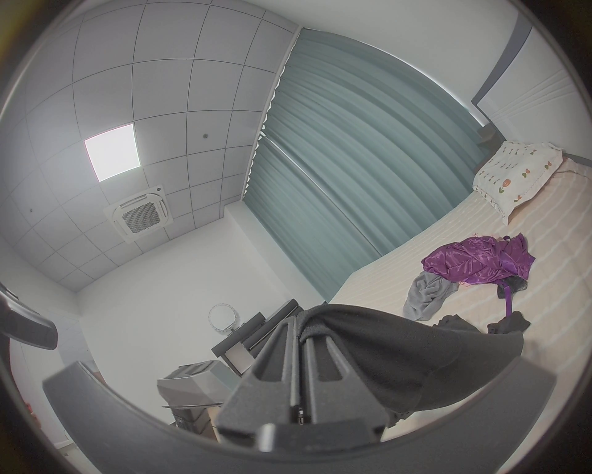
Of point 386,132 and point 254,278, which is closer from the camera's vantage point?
point 386,132

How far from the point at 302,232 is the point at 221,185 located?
173.4cm

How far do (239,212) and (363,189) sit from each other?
2.594 metres

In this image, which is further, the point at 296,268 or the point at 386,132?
the point at 296,268

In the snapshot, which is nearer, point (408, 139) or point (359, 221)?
point (408, 139)

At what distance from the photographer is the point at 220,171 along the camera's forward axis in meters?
2.445

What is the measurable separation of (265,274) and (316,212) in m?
1.668

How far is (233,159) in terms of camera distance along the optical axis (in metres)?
2.436

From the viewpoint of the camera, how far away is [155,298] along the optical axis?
2.212 metres

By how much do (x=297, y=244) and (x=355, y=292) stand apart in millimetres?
1721

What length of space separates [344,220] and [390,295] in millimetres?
1344

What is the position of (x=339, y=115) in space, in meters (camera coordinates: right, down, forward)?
(0.481, -1.318, 1.443)

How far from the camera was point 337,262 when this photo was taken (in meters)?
2.393

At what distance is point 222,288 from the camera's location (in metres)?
2.783

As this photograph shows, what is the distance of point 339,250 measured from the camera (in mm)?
2278

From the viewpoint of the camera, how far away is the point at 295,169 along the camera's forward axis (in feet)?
7.184

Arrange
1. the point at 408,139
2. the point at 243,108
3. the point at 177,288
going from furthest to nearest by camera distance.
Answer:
the point at 177,288 → the point at 243,108 → the point at 408,139

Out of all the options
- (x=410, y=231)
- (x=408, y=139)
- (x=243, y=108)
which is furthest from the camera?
(x=243, y=108)

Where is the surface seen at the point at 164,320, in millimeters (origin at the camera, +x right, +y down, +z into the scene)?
(-2292, 1445, 2110)

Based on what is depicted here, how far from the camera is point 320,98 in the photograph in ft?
4.831

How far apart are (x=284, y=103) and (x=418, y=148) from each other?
1.752m

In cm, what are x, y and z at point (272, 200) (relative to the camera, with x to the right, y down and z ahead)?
(-41.2, -65.8, 283.2)

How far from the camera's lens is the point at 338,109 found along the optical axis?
141.6 centimetres
